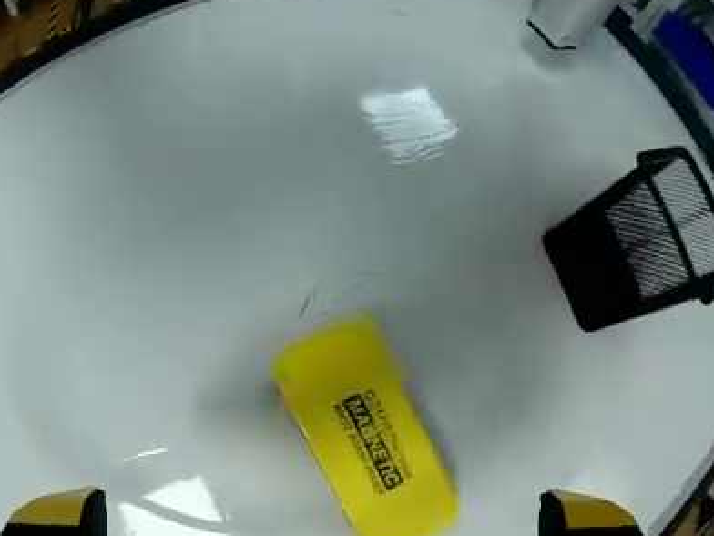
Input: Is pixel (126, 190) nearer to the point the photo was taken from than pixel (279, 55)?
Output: Yes.
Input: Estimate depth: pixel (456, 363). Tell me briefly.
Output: The z-distance from the camera to pixel (456, 363) is 195 millimetres.
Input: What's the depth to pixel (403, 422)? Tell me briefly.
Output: The photo places pixel (403, 422) at a depth of 155 millimetres.
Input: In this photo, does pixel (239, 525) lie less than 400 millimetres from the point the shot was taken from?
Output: Yes.
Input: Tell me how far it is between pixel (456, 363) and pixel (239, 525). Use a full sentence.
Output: Taking depth into account, pixel (456, 363) and pixel (239, 525) are 140 millimetres apart.
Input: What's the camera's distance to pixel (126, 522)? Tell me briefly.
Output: The camera's distance to pixel (126, 522) comes out to 139 millimetres.
